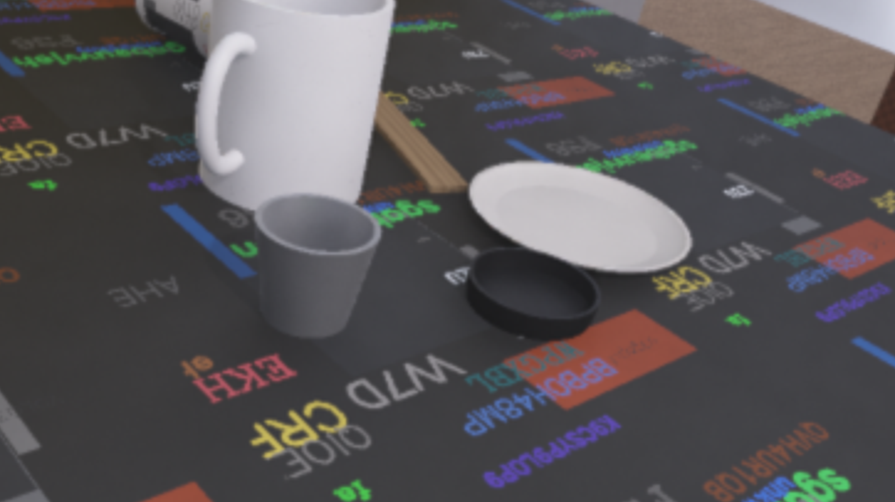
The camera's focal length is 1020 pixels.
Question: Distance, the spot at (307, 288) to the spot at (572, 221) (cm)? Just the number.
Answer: 21.9

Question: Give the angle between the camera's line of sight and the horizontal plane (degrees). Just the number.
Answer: 28

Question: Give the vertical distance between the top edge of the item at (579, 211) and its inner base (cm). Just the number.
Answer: 0.8

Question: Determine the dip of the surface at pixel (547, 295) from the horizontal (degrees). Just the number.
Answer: 0

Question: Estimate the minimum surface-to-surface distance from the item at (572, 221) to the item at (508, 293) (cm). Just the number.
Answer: 0.4

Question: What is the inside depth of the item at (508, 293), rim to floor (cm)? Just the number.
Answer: 1.0

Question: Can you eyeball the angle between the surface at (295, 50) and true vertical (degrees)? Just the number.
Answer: 0

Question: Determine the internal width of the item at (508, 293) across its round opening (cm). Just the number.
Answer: 6.3

